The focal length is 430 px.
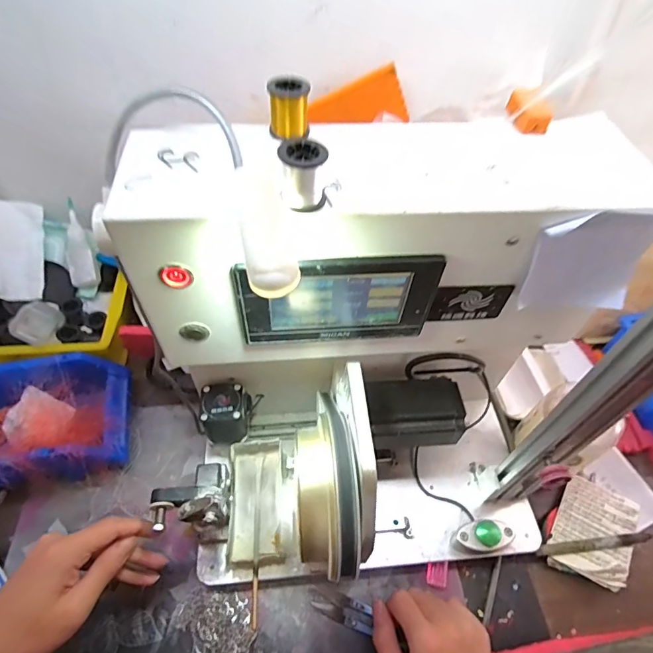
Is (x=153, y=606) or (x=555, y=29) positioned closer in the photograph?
(x=153, y=606)

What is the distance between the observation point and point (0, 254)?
0.544m

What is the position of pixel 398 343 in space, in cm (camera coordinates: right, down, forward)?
(5.9, 1.4, 35.8)

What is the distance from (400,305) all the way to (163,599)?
1.198ft

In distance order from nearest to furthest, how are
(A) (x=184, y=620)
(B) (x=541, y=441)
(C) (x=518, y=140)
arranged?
(C) (x=518, y=140), (B) (x=541, y=441), (A) (x=184, y=620)

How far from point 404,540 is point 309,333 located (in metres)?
0.257

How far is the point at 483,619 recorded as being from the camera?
16.62 inches

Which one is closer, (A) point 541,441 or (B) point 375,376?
(A) point 541,441

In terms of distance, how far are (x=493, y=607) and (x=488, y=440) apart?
0.173m

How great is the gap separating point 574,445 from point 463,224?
22.4cm

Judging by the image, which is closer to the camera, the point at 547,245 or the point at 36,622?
the point at 547,245

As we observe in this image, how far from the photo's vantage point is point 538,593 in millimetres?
442

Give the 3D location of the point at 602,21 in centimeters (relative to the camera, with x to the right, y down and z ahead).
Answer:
(31.1, -34.3, 48.8)

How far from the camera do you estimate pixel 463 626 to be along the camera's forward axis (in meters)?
0.369

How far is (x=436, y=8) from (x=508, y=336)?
0.405 metres

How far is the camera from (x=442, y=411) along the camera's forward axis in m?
0.423

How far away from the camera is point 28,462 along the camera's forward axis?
420mm

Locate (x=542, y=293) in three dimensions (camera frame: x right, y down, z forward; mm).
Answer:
(153, -24, 308)

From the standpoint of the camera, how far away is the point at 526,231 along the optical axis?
277 mm

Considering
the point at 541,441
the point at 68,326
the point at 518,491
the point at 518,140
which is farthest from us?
the point at 68,326

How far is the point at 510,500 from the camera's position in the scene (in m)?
0.471

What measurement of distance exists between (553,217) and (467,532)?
314 millimetres

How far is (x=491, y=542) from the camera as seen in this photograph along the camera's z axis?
41.9cm
